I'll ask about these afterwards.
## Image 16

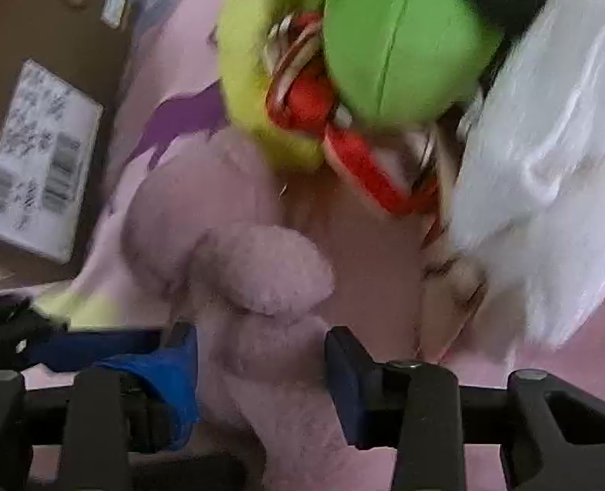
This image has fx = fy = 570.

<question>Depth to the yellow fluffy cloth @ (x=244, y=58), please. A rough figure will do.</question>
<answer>0.21 metres</answer>
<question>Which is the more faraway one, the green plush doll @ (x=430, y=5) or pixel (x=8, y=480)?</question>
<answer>the green plush doll @ (x=430, y=5)</answer>
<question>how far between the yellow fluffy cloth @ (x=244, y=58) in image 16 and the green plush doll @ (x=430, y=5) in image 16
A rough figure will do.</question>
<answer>0.08 metres</answer>
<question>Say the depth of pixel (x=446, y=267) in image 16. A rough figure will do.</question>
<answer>0.19 metres</answer>
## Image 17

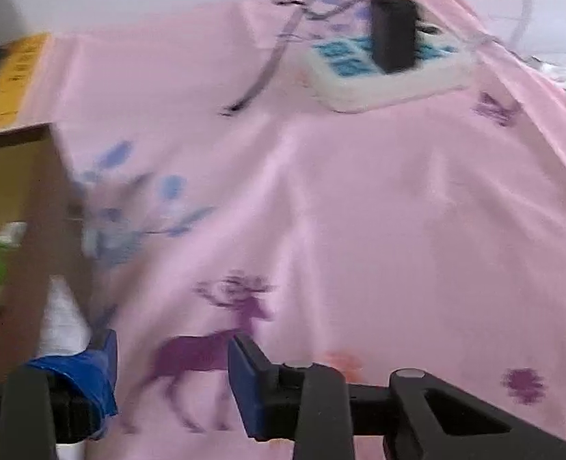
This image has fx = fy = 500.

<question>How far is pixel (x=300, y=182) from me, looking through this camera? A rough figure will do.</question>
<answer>0.41 metres</answer>
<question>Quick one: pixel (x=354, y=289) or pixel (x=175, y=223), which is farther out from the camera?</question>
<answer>pixel (x=175, y=223)</answer>
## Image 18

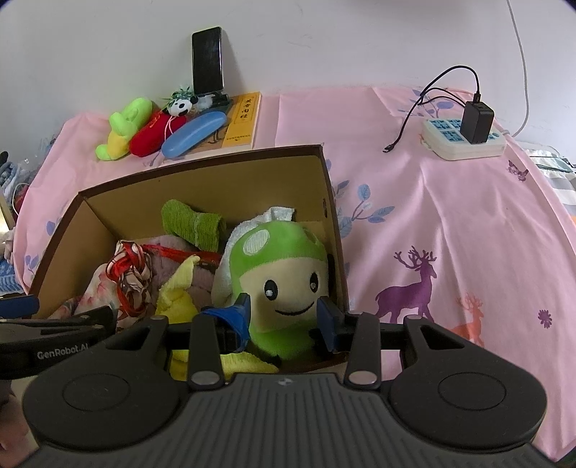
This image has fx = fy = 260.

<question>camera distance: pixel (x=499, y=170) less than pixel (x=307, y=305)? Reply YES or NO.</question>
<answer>NO</answer>
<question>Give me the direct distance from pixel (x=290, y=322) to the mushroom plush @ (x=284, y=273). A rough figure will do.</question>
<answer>0.03 metres</answer>
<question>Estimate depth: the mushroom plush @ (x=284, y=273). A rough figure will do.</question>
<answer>0.18 metres</answer>
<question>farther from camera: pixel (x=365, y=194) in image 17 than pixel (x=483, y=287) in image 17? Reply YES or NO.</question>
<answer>YES</answer>
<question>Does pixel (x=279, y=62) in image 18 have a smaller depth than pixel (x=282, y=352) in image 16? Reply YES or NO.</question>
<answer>NO</answer>
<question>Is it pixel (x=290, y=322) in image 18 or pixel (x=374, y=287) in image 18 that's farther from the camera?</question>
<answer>pixel (x=374, y=287) in image 18</answer>
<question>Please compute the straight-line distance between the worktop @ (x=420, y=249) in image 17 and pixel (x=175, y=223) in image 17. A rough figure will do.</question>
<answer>0.19 metres</answer>
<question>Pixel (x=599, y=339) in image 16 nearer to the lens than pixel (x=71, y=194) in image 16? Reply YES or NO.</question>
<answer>YES</answer>
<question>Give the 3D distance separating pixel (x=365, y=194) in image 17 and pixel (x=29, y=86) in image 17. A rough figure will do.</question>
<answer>0.43 metres</answer>
